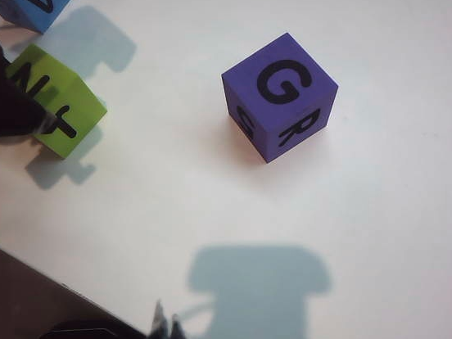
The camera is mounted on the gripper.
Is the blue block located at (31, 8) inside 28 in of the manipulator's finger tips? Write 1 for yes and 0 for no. 1
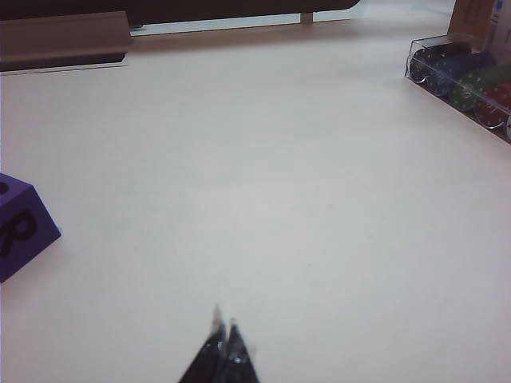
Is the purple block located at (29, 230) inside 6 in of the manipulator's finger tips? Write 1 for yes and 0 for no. 0
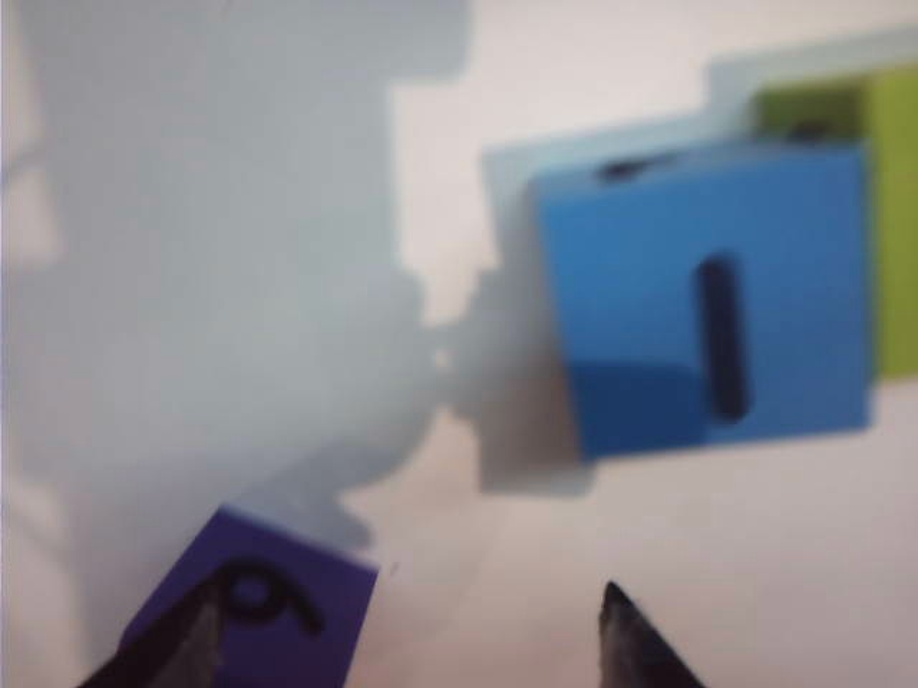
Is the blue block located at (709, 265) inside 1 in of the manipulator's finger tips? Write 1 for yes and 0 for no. 0
